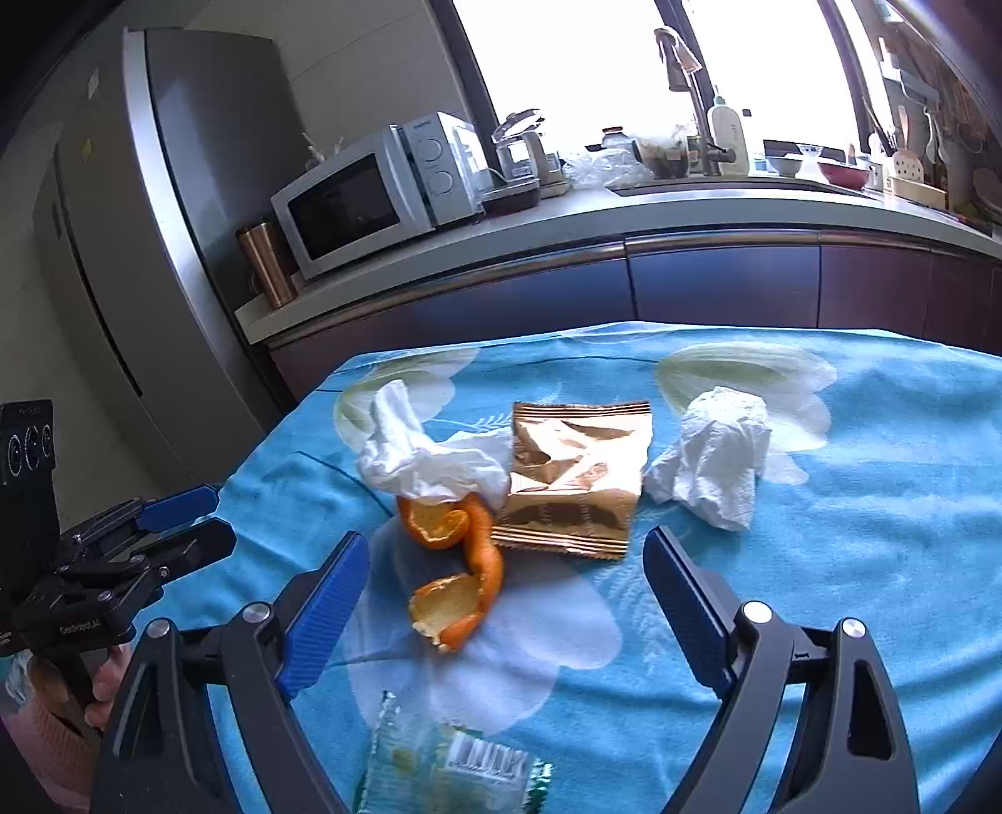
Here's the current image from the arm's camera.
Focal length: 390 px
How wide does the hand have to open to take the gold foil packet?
70 millimeters, roughly.
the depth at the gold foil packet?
Somewhere near 204 millimeters.
